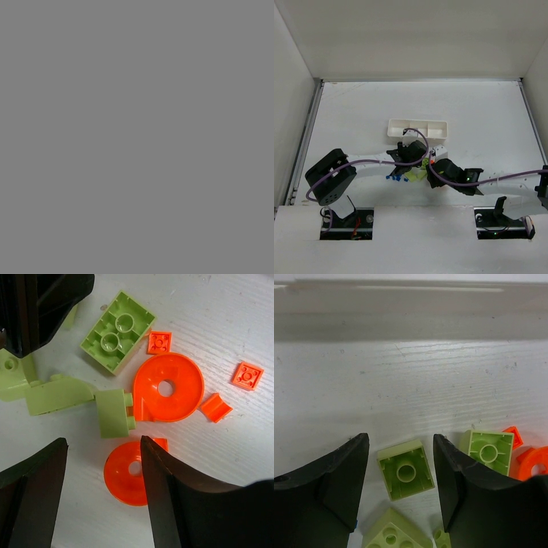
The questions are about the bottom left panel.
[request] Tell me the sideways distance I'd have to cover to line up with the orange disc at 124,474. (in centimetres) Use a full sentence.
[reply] The horizontal offset in the image from the tool tip to the orange disc at 124,474 is 1.5 cm right.
